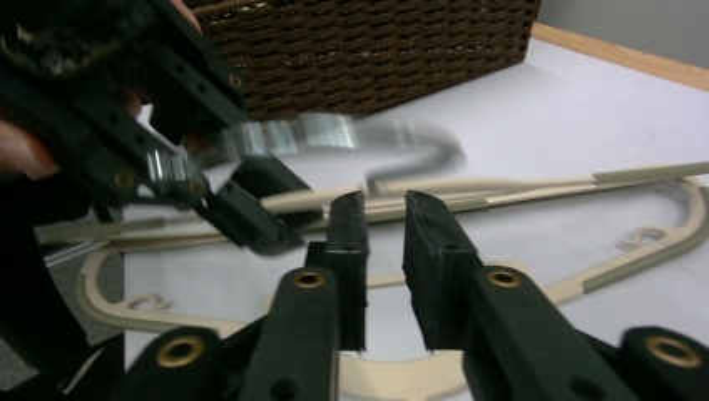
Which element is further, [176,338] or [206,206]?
[206,206]

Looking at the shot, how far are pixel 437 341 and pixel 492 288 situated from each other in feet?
0.07

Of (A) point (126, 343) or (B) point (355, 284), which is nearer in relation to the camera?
(B) point (355, 284)

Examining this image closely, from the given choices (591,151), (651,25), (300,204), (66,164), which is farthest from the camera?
(651,25)

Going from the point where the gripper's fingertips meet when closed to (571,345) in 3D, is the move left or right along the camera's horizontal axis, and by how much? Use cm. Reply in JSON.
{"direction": "right", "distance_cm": 2.4}

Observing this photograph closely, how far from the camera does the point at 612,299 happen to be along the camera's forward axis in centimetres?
18.9

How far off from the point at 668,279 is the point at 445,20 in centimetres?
26.5

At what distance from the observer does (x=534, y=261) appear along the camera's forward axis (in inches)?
8.38

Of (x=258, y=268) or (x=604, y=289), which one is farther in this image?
(x=258, y=268)

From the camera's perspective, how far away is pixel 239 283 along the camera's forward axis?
225mm

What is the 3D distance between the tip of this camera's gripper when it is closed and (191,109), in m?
0.10

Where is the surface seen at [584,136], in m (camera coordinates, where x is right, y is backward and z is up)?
(0.189, -0.296, 0.053)

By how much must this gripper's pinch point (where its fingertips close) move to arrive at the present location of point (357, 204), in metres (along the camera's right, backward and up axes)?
(-0.008, 0.006, 0.005)

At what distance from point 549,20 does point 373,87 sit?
1432 mm

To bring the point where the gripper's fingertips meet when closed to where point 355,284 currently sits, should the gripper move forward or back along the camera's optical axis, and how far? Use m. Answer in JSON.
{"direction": "back", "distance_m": 0.035}

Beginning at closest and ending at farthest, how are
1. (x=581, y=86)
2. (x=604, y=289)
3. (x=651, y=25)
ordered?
(x=604, y=289)
(x=581, y=86)
(x=651, y=25)

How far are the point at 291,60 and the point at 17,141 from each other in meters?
0.21

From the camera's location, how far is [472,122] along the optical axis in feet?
1.08

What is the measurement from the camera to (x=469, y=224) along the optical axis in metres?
0.24

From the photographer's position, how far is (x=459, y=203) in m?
0.25

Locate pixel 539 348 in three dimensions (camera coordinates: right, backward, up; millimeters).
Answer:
(28, -54, -22)

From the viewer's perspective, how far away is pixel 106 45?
0.13m

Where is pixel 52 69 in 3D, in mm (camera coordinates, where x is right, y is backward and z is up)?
(-94, -113, 41)

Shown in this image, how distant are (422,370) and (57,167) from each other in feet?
0.55

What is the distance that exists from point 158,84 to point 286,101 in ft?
0.55

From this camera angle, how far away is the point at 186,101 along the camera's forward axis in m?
0.15

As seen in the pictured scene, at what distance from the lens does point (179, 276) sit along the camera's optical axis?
234mm
